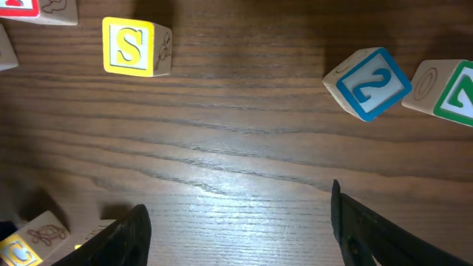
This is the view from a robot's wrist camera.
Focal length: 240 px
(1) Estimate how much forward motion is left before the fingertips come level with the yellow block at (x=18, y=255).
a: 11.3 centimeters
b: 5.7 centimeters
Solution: b
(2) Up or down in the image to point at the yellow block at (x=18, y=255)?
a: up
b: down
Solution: b
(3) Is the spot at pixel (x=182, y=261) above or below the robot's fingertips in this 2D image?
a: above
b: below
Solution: b
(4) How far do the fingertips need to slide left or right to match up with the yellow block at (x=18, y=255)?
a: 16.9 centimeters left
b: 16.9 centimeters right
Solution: a
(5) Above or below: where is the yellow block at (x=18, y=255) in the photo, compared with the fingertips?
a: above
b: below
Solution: b
